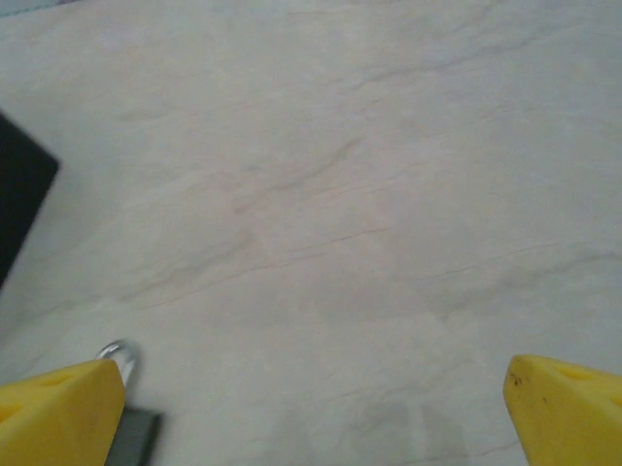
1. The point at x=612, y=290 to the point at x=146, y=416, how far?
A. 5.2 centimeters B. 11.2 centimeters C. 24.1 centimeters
C
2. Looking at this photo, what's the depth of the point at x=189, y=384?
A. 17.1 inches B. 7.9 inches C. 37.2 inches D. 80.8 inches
B
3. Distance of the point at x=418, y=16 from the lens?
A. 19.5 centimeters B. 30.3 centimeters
B
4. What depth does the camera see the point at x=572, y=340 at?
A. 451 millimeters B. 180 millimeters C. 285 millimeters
B
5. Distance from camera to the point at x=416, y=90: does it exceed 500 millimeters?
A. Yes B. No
B
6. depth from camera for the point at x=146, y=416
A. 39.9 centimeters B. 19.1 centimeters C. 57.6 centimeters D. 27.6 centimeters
B
